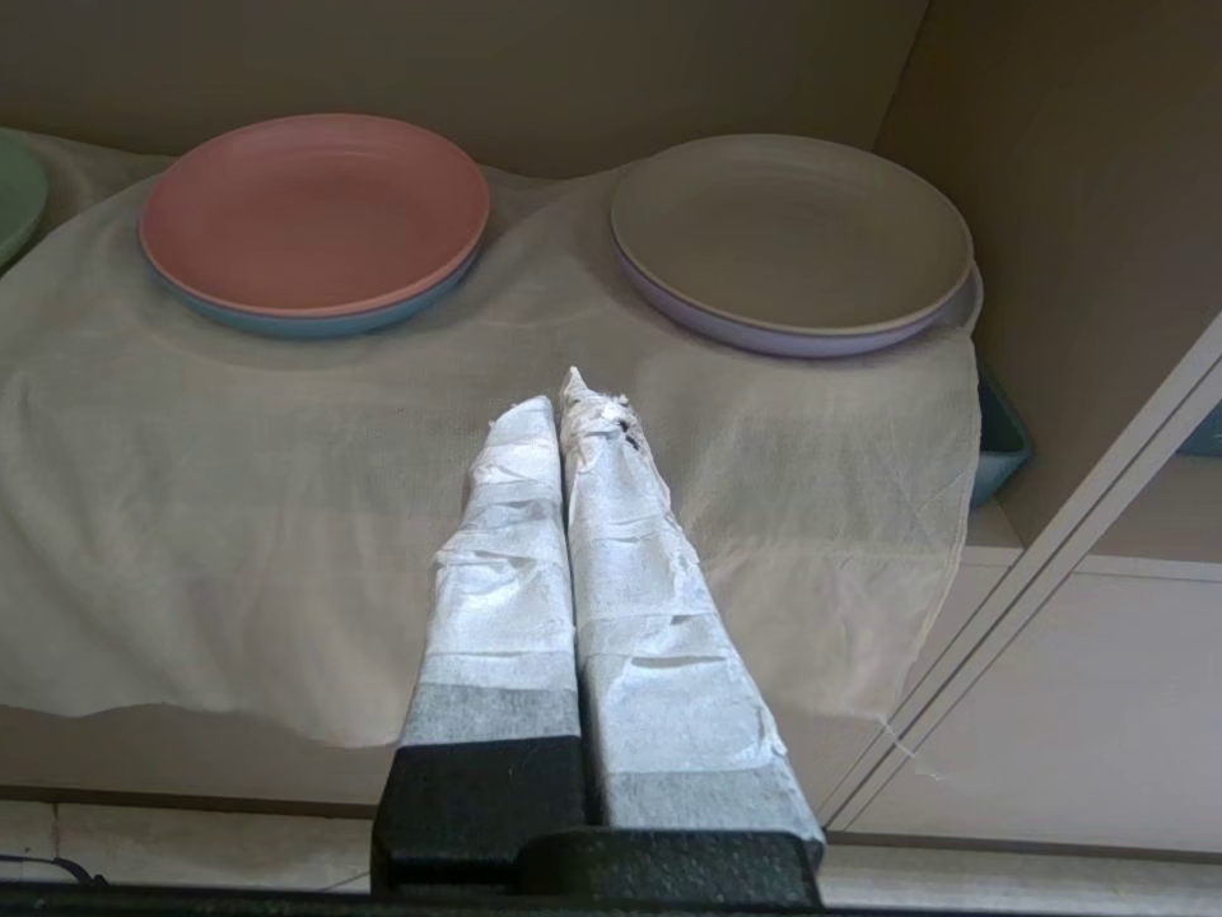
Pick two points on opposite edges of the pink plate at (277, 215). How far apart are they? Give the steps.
Real size ≈ 19.2 cm
Opposite edges: (141, 215), (486, 215)
Size in the image = 486 − 141 = 345 px
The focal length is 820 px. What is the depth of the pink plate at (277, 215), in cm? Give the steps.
Distance from the camera = focal length × real size / size in the image = 820 × 19.2 / 345 = 45.6 cm
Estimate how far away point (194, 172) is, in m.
0.489
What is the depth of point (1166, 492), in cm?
48.3
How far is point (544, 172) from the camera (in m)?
0.652
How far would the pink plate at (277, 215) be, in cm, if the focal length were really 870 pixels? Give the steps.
Distance from the camera = focal length × real size / size in the image = 870 × 19.2 / 345 = 48.4 cm
